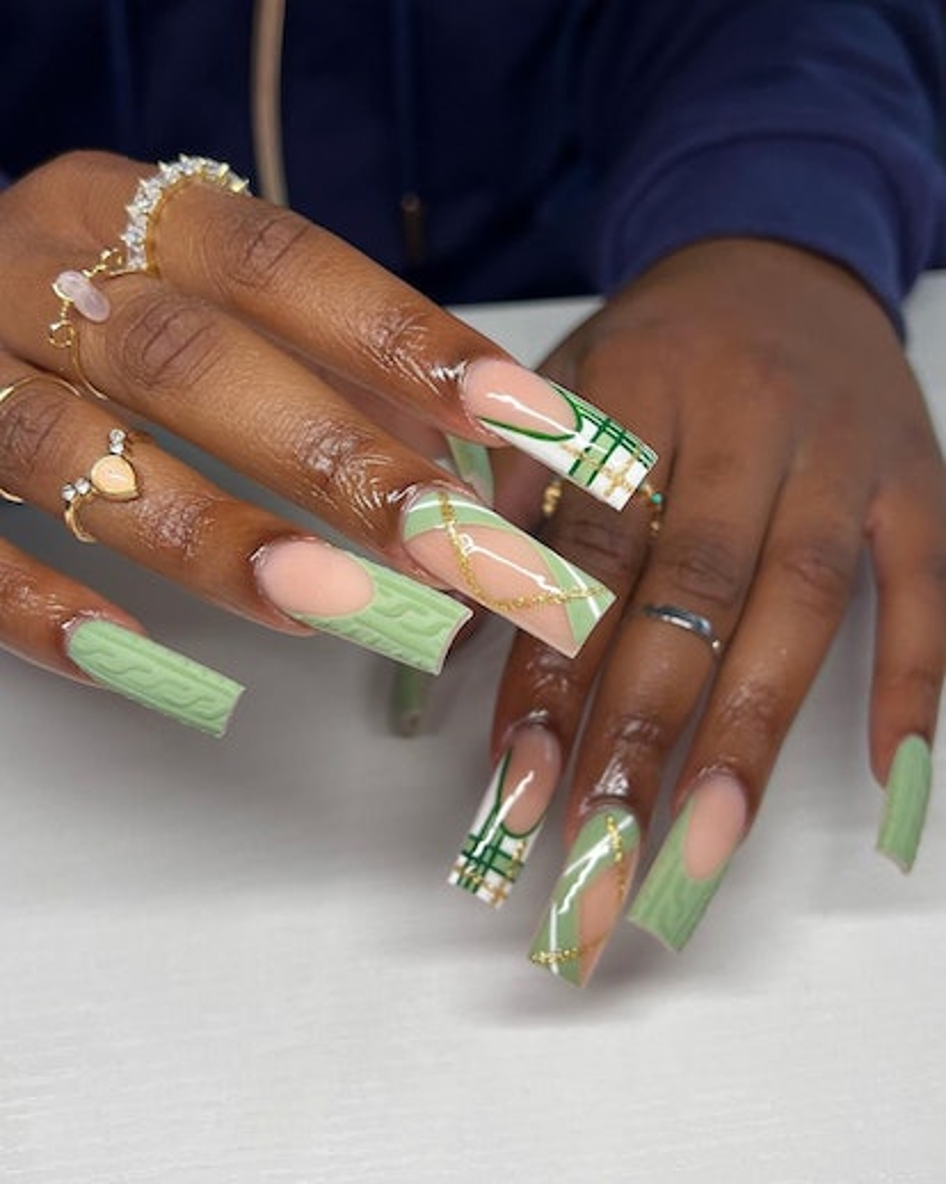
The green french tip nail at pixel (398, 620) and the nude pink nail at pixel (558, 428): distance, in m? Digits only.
0.040
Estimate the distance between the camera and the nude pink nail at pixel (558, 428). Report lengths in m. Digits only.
0.359
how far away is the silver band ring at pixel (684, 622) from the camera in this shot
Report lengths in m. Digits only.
0.410
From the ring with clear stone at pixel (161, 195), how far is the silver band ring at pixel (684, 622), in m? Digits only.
0.119
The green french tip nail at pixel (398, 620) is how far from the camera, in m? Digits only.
0.351
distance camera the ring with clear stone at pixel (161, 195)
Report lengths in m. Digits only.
0.401
